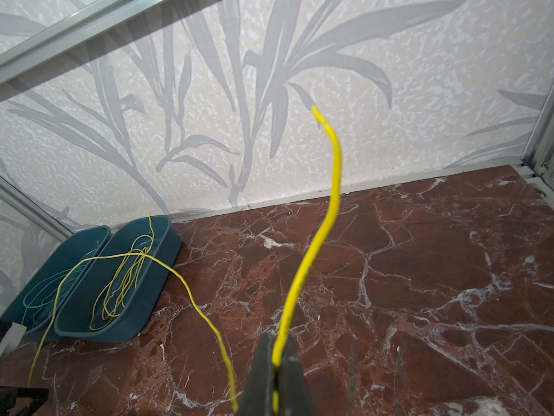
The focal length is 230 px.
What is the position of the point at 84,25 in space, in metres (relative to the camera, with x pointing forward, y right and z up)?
(0.341, -0.284, 0.253)

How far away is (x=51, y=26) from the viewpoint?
34.4cm

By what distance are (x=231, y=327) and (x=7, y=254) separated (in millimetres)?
711

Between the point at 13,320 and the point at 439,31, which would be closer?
the point at 439,31

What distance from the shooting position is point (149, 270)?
43.1 cm

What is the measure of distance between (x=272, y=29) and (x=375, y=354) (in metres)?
0.449

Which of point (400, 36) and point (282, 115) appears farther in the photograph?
point (282, 115)

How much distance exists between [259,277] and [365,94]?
1.150 ft

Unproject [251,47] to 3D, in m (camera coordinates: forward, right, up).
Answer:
(0.377, -0.041, 0.242)

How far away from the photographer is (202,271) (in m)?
0.466

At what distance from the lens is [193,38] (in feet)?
1.230

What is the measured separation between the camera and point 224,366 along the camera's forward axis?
1.093 feet

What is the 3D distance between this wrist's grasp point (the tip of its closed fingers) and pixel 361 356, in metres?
0.258

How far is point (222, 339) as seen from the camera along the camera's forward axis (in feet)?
1.186

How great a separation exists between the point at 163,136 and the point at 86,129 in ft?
0.557

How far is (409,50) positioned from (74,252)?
2.740ft

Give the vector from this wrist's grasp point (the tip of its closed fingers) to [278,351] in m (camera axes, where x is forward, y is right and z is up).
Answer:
(-0.015, 0.003, 0.006)

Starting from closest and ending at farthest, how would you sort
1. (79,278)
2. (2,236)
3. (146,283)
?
(146,283) → (79,278) → (2,236)

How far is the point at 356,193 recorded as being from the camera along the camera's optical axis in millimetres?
480

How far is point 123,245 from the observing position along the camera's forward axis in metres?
0.542

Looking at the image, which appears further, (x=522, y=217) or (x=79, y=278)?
(x=79, y=278)

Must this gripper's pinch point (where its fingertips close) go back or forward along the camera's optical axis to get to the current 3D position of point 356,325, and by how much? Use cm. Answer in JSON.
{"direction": "forward", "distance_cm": 22.5}

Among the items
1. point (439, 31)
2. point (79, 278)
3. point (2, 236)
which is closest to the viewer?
point (439, 31)

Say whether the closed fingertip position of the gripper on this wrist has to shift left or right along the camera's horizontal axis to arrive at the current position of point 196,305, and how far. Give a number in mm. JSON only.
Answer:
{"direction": "left", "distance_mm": 143}

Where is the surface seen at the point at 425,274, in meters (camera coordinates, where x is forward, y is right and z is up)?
(0.336, 0.210, -0.088)

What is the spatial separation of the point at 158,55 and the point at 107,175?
33.6 cm

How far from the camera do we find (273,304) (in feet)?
1.225
